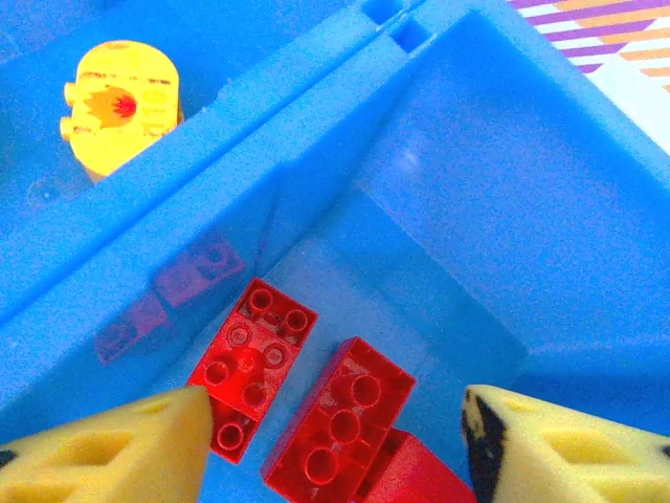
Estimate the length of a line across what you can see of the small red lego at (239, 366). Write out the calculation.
Real span ≈ 3.1 cm
Edges: (208, 349), (279, 389)
Span in the image = sqrt((279 - 208)^2 + (389 - 349)^2) = 81 px
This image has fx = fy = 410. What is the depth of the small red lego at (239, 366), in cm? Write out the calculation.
Distance = focal length * real span / span in the image = 410 * 3.1 / 81 = 15.7 cm
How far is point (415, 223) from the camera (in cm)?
19.7
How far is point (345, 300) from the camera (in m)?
0.195
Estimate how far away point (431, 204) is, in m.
0.179
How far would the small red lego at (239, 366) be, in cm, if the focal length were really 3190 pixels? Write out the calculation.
Distance = focal length * real span / span in the image = 3190 * 3.1 / 81 = 122.1 cm
